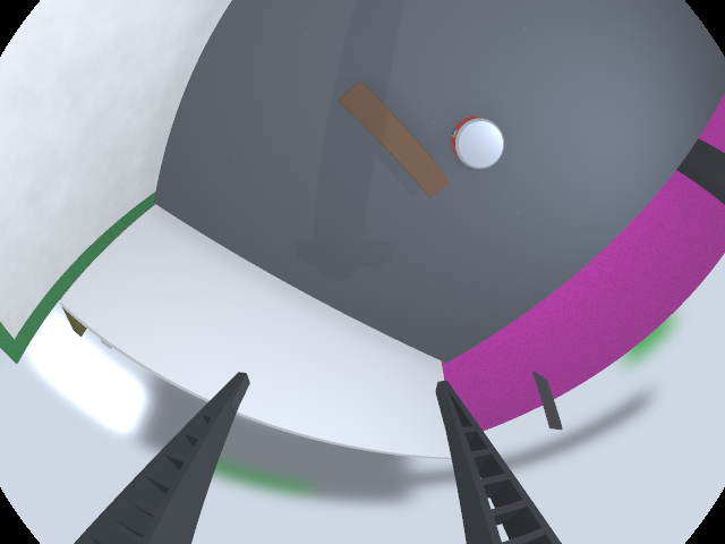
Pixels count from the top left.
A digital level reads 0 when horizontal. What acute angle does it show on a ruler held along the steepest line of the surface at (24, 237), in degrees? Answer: 90
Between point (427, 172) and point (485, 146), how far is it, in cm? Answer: 15
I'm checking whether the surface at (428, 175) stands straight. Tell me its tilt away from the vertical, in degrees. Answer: 90
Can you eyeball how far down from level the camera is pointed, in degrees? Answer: 50
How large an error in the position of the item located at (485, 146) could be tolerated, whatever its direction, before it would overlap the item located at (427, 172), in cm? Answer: 4
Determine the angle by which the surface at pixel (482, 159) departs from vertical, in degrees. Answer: 90
